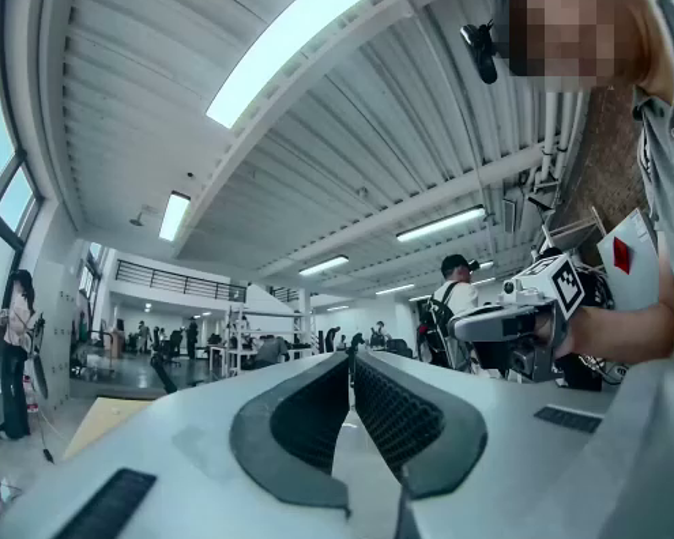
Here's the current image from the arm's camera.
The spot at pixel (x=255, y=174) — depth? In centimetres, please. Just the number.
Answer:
198
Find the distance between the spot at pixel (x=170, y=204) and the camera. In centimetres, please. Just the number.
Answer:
172
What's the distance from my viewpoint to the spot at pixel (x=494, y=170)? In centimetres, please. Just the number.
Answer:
178
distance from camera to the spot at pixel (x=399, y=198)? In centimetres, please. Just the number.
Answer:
250
